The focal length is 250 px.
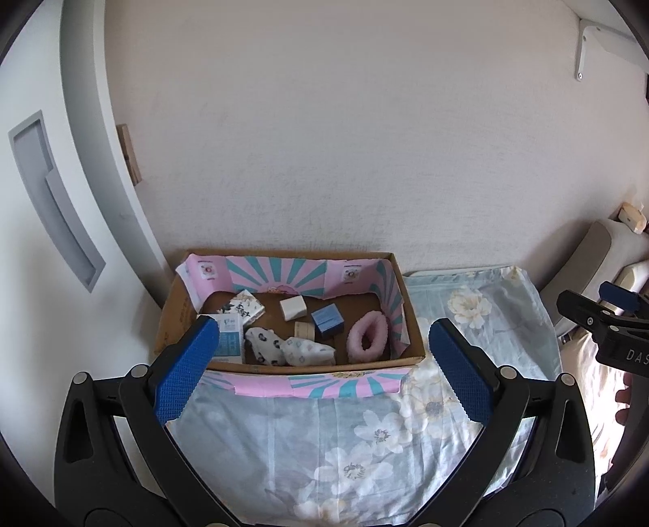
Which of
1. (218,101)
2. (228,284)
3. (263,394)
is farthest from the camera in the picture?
(228,284)

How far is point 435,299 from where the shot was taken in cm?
42.4

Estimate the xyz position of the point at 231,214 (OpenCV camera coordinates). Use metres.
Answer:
(-0.116, -0.050, 0.301)

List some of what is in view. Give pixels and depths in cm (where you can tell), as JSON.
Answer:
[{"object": "dark blue cube", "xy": [327, 320], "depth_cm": 34.9}, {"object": "pink fluffy ring", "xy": [367, 339]}, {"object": "small beige jar", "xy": [304, 330], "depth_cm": 34.4}, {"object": "cardboard box", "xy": [414, 324], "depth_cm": 28.9}, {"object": "blue-and-white carton", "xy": [229, 339], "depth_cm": 29.8}, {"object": "white block", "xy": [293, 308], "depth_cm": 37.4}]

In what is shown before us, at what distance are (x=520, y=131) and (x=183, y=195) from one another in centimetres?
46.2

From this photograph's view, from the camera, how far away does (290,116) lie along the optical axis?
0.23m

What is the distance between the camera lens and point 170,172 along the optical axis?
24.9cm

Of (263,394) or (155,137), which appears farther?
(263,394)

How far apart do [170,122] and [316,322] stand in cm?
32.1

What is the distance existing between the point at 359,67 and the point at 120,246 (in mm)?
362

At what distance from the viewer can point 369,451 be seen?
242mm

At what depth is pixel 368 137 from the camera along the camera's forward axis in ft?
0.83

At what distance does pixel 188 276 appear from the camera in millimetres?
324

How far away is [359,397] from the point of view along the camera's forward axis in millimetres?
296

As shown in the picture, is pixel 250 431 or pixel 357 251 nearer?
pixel 250 431

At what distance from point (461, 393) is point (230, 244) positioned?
0.32 meters

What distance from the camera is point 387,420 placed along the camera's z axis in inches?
10.72

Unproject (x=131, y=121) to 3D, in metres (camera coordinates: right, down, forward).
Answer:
(-0.221, -0.153, 0.196)
